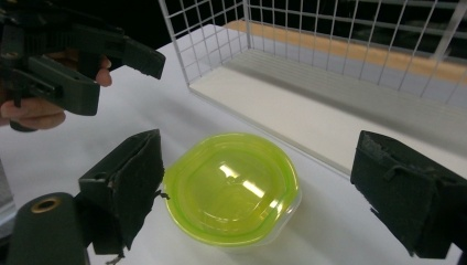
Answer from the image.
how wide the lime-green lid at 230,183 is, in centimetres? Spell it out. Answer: ten centimetres
